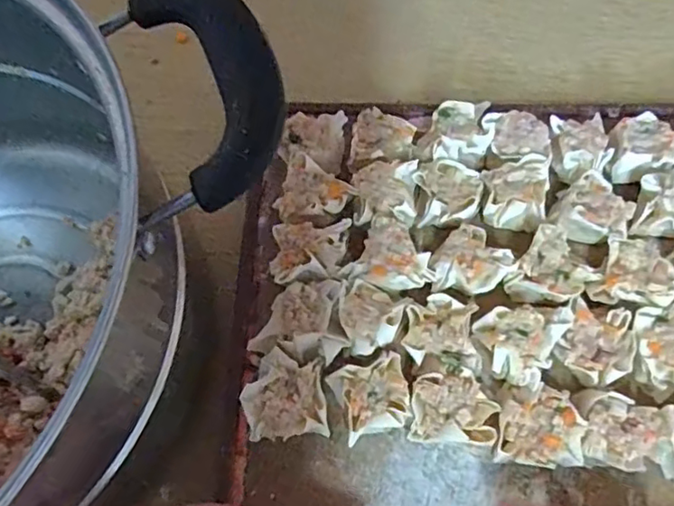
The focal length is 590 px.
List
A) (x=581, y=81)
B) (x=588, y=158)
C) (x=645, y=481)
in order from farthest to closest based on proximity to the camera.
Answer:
(x=581, y=81)
(x=588, y=158)
(x=645, y=481)

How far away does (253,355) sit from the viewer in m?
0.28

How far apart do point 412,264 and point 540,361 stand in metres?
0.07

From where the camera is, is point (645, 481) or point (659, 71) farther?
point (659, 71)

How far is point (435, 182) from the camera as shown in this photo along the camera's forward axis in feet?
0.98

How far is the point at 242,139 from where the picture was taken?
0.599 feet

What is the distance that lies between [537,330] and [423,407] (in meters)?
0.06

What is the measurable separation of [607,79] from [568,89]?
24 mm

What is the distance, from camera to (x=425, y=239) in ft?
1.01

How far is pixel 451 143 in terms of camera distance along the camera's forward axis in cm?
30.2

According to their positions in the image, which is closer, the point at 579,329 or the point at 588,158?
the point at 579,329

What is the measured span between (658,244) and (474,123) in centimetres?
11.2

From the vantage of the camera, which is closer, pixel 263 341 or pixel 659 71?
pixel 263 341

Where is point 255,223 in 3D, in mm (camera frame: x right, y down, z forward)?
(-44, -16, 315)

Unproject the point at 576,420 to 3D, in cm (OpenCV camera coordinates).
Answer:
(10.2, 7.2, 25.2)

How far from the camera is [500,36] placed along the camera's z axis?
373 millimetres

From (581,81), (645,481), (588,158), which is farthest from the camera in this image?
(581,81)

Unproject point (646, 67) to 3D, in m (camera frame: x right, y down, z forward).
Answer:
(0.187, -0.112, 0.357)

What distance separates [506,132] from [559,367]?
0.12 metres

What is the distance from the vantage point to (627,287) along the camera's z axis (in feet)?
0.90

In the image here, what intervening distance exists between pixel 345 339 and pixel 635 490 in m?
0.14

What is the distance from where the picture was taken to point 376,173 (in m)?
0.30

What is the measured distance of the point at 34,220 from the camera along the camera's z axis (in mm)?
339
